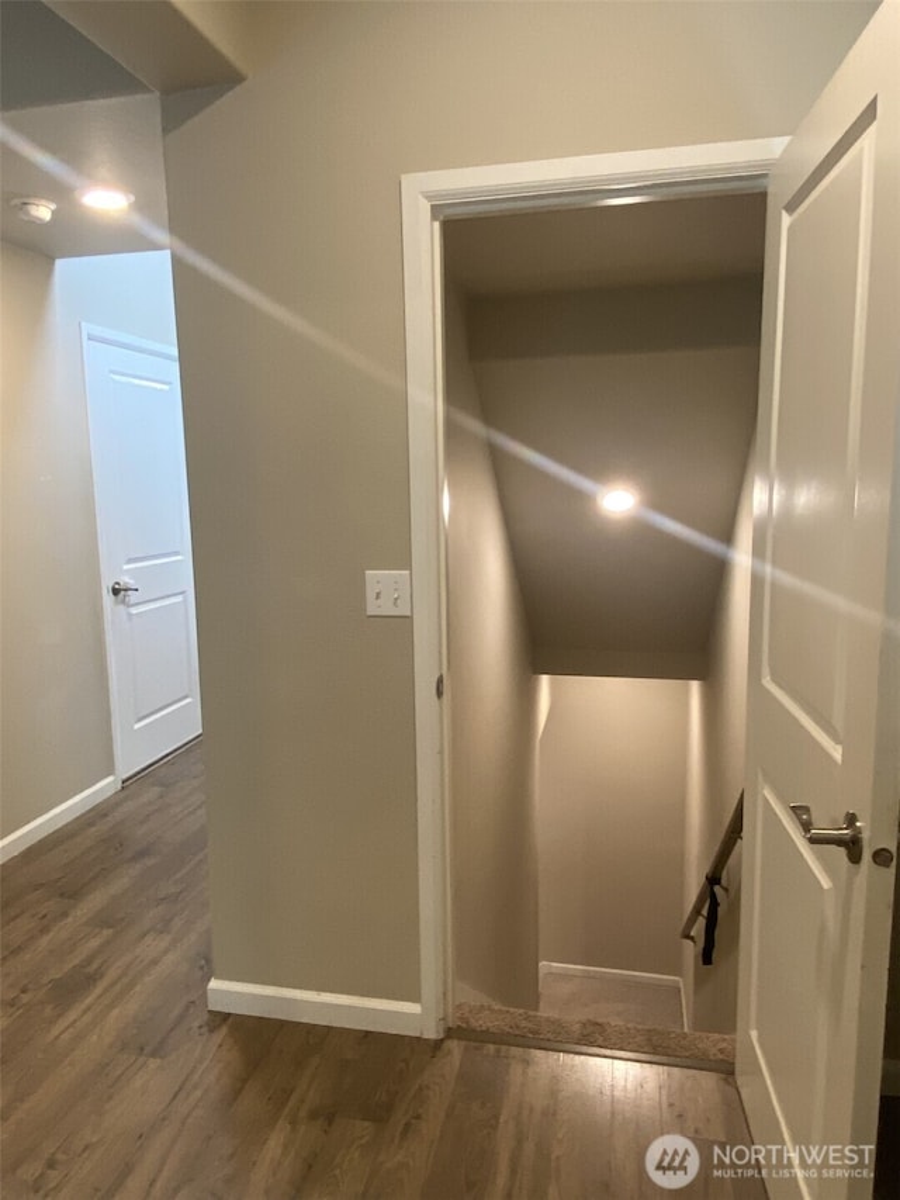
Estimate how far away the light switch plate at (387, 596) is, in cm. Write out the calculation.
Edges: (387, 570), (387, 617)
Physical size ≈ 11.3 cm
Size in the image = 617 − 570 = 47 px
Focal length ≈ 810 px
Depth = focal length × physical size / size in the image = 810 × 11.3 / 47 = 194.7 cm
